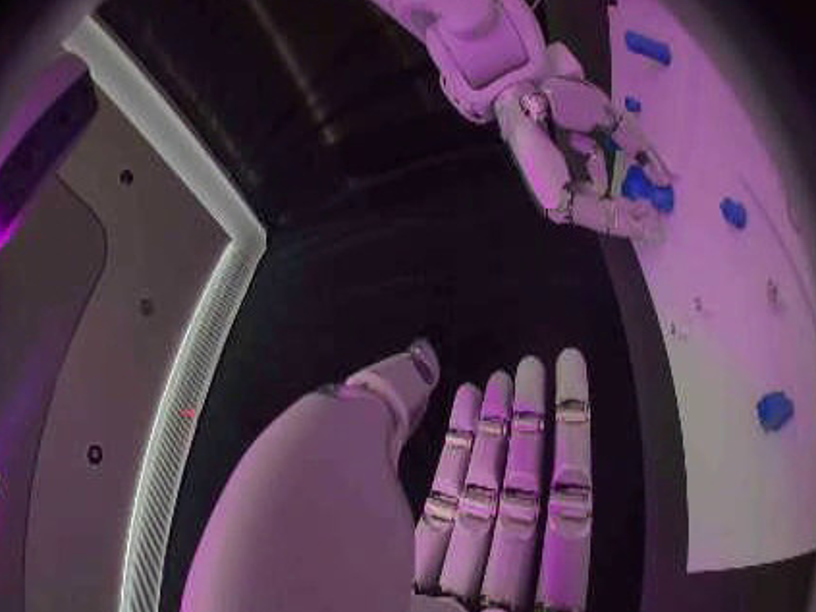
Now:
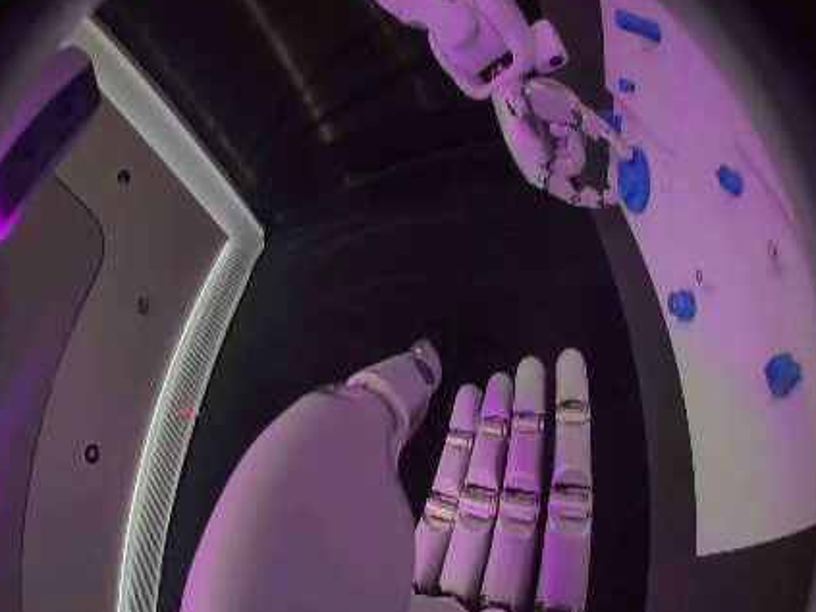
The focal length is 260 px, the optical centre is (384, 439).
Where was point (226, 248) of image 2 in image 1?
[229, 249]
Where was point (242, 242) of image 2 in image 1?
[244, 243]
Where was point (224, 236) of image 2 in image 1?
[227, 237]
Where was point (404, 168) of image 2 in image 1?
[405, 171]
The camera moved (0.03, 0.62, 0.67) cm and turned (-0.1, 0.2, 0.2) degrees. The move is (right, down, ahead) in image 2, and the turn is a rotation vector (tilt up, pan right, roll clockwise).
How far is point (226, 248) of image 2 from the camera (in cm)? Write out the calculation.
In image 1: (229, 249)
Lens distortion: too large to triangulate
Estimated depth ≈ 122.4 cm
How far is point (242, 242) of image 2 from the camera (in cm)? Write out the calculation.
In image 1: (244, 243)
Lens distortion: too large to triangulate
Estimated depth ≈ 130.3 cm
